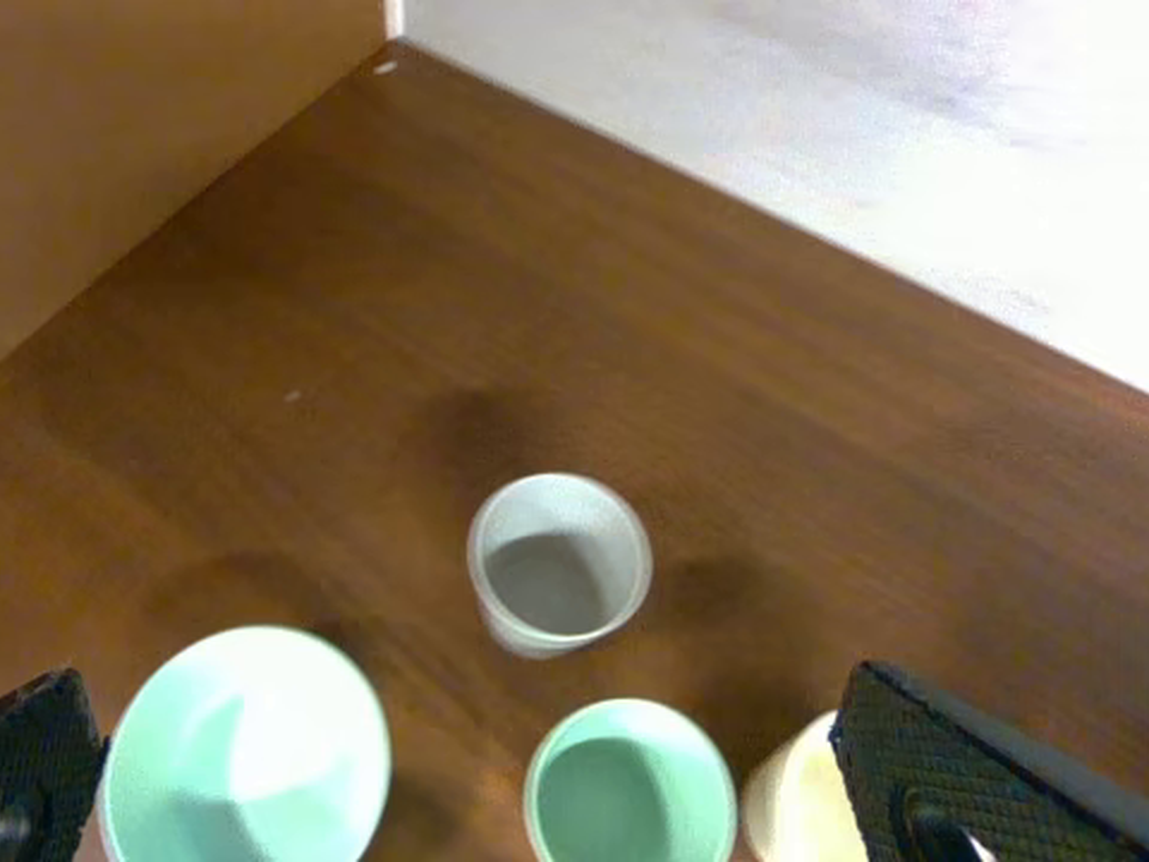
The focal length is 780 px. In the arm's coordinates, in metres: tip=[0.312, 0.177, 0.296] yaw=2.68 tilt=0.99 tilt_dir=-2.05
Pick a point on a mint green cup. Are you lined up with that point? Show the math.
Mint green cup: pixel (630, 788)
Going straight down, the gripper lands at: (452, 840)
Gap right in the image ≈ 0.084 m
Gap up in the image ≈ 0.022 m
Image right, in the arm's axes = (cos(yaw), sin(yaw)) = (cos(2.68), sin(2.68)) = (-0.895, 0.445)
Image up, in the arm's axes = (-sin(yaw), cos(yaw)) = (-0.445, -0.895)
Move = gap right * image right + gap up * image up = 0.084 * (-0.895, 0.445) + 0.022 * (-0.445, -0.895) = (-0.085, 0.018) m
Goal = tip + move = (0.312, 0.177) + (-0.085, 0.018) = (0.227, 0.195) m
Length of the move = sqrt((-0.085)^2 + 0.018^2) = 0.087 m
Lined up (within 0.02 m)? 0.087 >= 0.02, so no
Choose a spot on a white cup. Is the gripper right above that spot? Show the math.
White cup: pixel (556, 535)
Going straight down, the gripper lands at: (452, 840)
Gap right in the image ≈ 0.051 m
Gap up in the image ≈ 0.140 m
Image right, in the arm's axes = (cos(yaw), sin(yaw)) = (cos(2.68), sin(2.68)) = (-0.895, 0.445)
Image up, in the arm's axes = (-sin(yaw), cos(yaw)) = (-0.445, -0.895)
Move = gap right * image right + gap up * image up = 0.051 * (-0.895, 0.445) + 0.140 * (-0.445, -0.895) = (-0.108, -0.103) m
Goal = tip + move = (0.312, 0.177) + (-0.108, -0.103) = (0.204, 0.074) m
Length of the move = sqrt((-0.108)^2 + (-0.103)^2) = 0.149 m
Lined up (within 0.02 m)? 0.149 >= 0.02, so no
